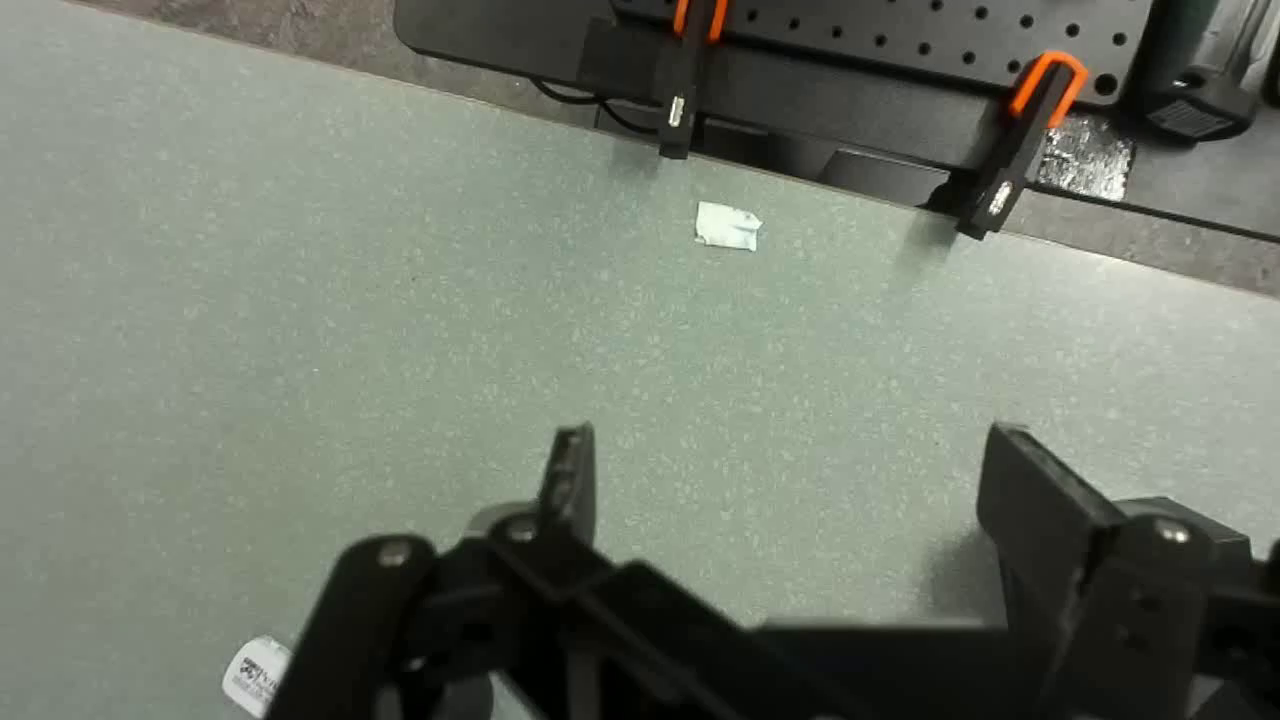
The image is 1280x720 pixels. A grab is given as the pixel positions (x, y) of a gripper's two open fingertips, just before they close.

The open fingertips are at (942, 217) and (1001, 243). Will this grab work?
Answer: No

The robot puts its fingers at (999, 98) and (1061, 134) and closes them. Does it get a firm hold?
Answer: Yes

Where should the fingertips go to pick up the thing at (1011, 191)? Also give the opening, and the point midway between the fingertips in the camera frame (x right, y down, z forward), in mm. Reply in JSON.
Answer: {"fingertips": [[983, 139], [1042, 165]], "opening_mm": 38, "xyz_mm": [221, -125, 439]}

